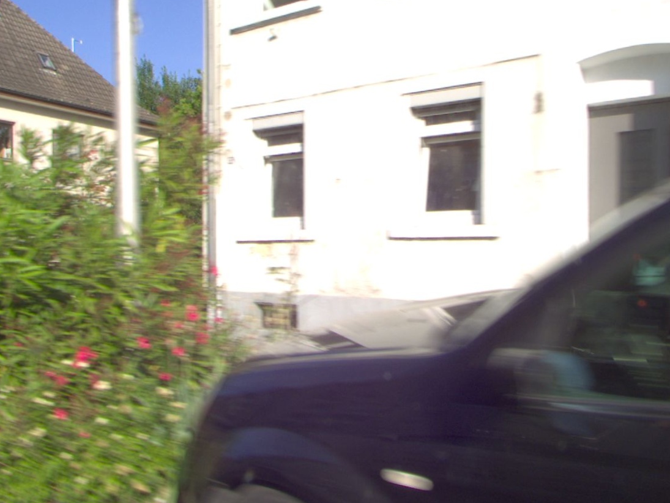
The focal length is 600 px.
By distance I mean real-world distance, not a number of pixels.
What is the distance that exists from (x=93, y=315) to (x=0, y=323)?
0.96 meters

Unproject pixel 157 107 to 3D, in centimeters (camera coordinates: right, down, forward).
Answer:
(-130, -101, 442)

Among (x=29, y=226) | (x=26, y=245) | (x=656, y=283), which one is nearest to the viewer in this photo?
(x=656, y=283)

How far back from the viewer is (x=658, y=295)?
1.47 m

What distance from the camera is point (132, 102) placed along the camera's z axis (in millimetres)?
4122

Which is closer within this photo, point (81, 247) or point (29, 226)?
point (29, 226)

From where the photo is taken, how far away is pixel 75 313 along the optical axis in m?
3.77

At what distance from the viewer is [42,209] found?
4232 mm

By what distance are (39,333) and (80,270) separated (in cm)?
45

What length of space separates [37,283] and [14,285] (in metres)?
0.34

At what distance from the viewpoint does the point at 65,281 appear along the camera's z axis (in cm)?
370

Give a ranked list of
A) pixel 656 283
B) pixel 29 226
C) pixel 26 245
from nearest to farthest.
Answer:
pixel 656 283 < pixel 29 226 < pixel 26 245

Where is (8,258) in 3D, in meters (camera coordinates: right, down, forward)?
(-1.87, 0.04, 3.45)

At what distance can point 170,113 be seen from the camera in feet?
14.7

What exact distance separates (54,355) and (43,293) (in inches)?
19.0

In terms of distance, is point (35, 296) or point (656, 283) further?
point (35, 296)

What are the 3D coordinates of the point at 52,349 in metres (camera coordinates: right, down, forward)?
(-1.73, 0.58, 3.68)

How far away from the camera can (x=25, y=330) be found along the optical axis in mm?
3804

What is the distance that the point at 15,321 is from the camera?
12.2 ft

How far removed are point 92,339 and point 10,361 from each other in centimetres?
48

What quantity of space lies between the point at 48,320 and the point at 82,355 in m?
0.53

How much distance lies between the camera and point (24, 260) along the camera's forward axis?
11.7 feet

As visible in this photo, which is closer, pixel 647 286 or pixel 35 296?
pixel 647 286
